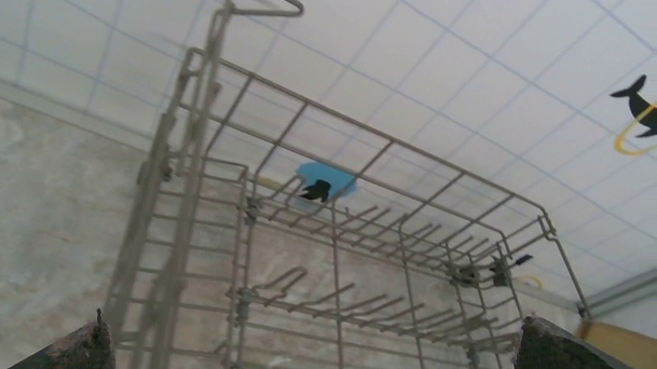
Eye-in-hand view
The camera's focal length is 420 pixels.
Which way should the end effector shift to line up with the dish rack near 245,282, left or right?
left

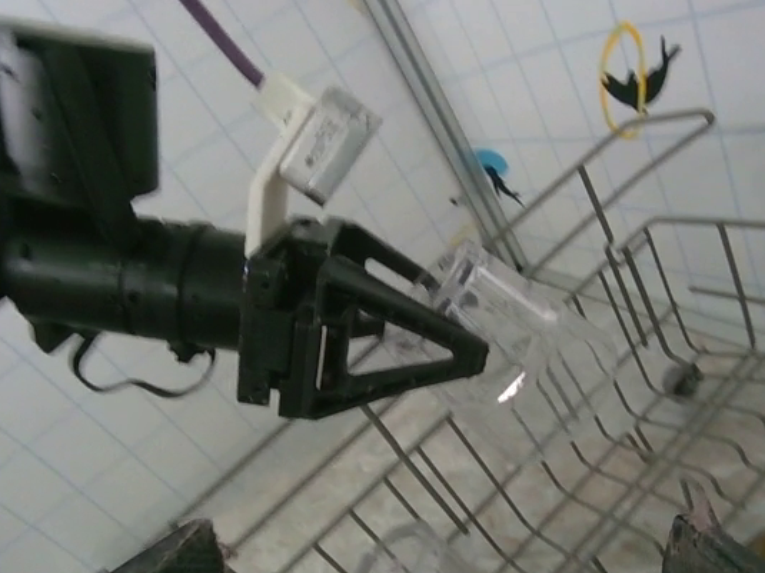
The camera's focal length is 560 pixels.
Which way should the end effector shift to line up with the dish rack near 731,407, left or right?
right

